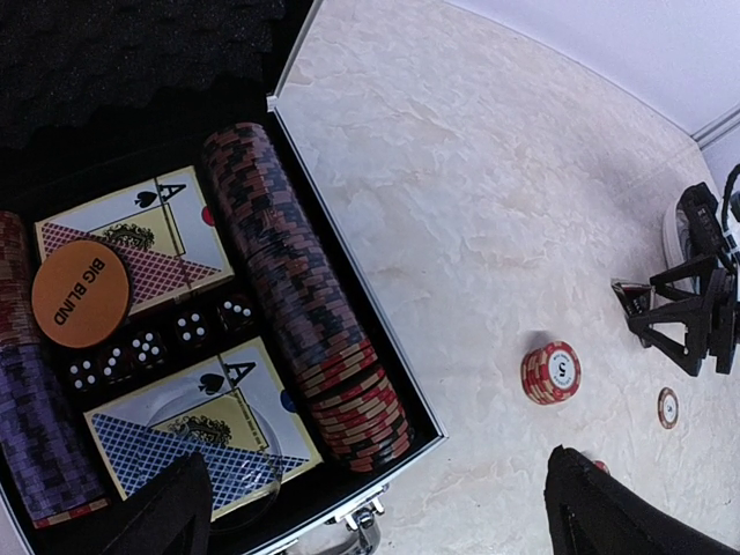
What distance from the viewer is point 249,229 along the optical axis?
0.592ft

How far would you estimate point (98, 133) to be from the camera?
16.2 centimetres

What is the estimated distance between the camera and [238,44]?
0.562 ft

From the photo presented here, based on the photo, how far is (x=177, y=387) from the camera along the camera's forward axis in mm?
158

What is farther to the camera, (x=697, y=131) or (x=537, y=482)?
(x=697, y=131)

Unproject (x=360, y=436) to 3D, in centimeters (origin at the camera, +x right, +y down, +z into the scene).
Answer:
(-0.5, 6.6, 16.4)

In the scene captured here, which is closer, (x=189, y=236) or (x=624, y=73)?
(x=189, y=236)

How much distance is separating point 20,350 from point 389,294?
196 millimetres

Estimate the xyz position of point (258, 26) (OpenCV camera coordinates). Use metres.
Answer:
(-0.054, -0.120, 0.163)

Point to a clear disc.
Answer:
(220, 444)

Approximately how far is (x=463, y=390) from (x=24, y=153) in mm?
276

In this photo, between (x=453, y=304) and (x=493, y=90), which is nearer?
(x=453, y=304)

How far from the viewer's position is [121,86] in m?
0.15

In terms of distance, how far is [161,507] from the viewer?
7.0cm

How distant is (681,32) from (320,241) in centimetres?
64.6

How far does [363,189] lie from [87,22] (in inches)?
7.41

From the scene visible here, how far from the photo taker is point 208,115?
0.19 metres

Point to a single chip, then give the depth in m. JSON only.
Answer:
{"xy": [668, 406], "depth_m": 0.305}

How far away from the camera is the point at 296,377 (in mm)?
177
